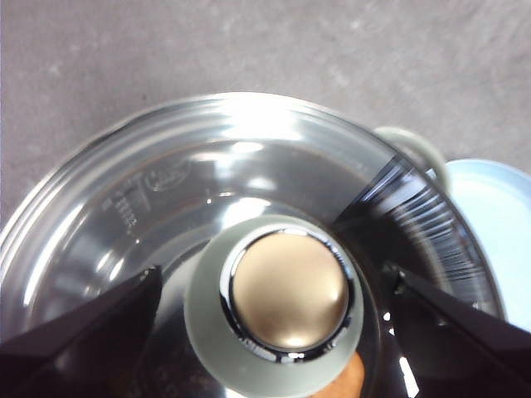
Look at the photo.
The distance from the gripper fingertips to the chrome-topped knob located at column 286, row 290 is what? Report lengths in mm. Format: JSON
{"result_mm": 9}
